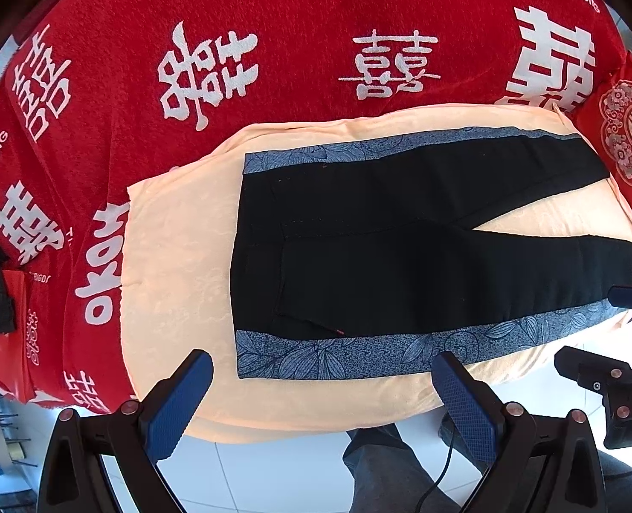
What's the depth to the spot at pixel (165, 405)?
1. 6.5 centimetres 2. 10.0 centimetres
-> 1. 6.5 centimetres
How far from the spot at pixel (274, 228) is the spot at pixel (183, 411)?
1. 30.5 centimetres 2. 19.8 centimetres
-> 1. 30.5 centimetres
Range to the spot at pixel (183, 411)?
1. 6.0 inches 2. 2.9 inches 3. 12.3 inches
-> 2. 2.9 inches
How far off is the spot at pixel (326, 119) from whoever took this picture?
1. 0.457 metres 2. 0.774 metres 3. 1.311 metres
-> 1. 0.457 metres
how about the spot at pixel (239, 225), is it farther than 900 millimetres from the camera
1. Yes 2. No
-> 2. No
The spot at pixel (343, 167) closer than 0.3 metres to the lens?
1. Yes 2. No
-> 2. No
